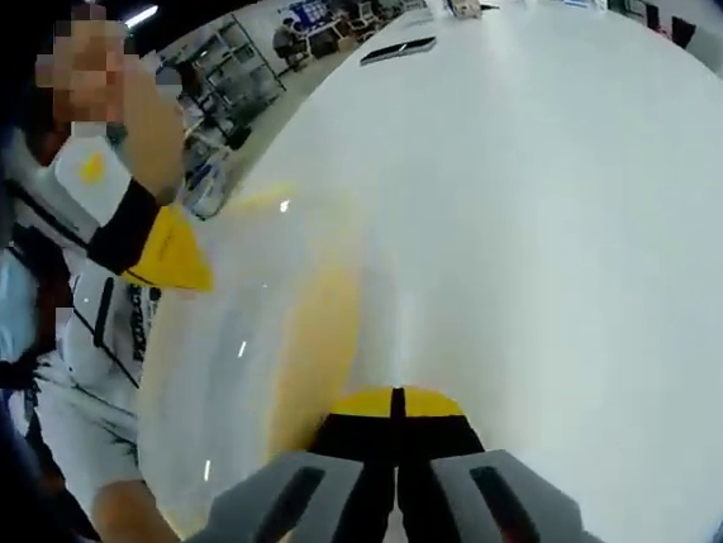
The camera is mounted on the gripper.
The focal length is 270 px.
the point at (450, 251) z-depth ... 0.156 meters
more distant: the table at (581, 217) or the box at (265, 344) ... The box
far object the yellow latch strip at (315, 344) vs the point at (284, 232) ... The point at (284, 232)
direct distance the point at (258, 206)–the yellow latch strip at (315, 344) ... 0.193 meters
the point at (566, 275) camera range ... 0.115 meters
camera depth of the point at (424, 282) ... 0.153 meters
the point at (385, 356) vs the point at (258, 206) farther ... The point at (258, 206)
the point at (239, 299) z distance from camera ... 0.224 meters
